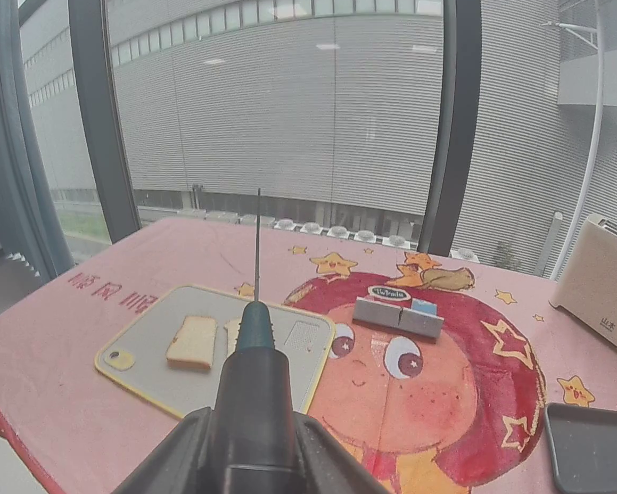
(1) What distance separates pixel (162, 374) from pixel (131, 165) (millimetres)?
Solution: 1368 mm.
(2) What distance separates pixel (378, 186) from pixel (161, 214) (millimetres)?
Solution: 1051 mm.
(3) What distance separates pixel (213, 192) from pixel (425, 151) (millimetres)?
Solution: 846 mm.
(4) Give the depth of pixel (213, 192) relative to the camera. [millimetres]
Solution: 1168 mm.
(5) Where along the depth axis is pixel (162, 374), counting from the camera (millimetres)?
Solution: 257 mm.
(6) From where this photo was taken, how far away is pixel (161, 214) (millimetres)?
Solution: 1308 mm.
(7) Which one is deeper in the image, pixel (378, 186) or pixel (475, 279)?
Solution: Pixel (378, 186).
